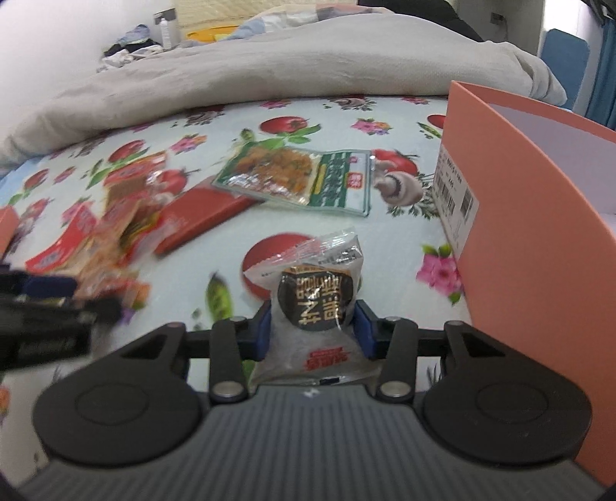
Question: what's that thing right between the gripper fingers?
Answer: it's a small clear plastic packet with a dark round label on the front.

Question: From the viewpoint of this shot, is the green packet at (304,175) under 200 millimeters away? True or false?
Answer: False

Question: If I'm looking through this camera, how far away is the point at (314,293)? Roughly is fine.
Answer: About 127 millimeters

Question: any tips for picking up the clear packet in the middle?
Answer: grip it gently from both sides so you don't crush it or tear the plastic.

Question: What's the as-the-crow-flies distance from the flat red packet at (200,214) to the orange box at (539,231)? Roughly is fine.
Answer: About 245 millimeters

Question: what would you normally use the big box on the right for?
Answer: a box like that is normally used for holding or storing things.

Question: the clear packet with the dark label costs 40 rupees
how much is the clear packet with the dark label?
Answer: it costs 40 rupees.

